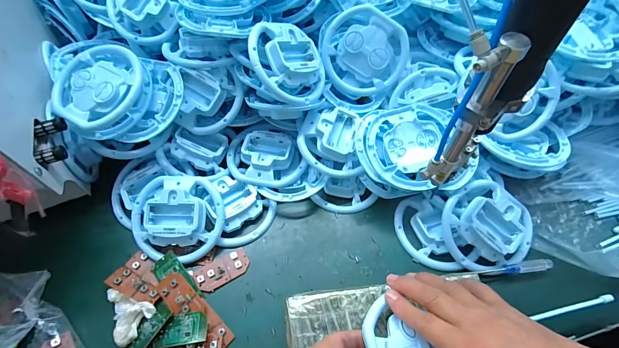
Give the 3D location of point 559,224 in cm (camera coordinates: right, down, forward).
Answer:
(30.5, 6.2, 40.0)

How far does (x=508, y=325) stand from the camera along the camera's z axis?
248 mm

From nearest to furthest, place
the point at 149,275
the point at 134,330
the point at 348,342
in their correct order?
the point at 348,342 < the point at 134,330 < the point at 149,275

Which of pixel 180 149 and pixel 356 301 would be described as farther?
pixel 180 149

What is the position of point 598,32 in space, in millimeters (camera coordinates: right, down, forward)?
(331, -163, 375)

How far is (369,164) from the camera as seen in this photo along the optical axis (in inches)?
14.55

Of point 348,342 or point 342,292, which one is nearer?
point 348,342

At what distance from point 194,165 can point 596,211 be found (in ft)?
1.652

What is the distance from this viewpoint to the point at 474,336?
0.795ft

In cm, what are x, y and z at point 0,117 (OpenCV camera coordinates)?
(-27.1, -4.9, 28.7)

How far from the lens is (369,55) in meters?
0.404

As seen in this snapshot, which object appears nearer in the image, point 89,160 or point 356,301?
point 356,301

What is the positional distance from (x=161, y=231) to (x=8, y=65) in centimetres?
22.5

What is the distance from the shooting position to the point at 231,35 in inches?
13.94

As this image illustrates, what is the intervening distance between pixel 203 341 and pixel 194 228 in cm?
11.4

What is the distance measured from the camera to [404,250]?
0.382 meters

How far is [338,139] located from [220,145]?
0.495 feet

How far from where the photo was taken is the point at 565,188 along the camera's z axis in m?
0.405

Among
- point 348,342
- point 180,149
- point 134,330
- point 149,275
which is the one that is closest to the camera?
point 348,342

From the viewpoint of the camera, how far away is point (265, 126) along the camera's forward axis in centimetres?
44.2

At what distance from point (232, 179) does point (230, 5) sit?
0.201 meters

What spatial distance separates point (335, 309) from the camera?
0.328m
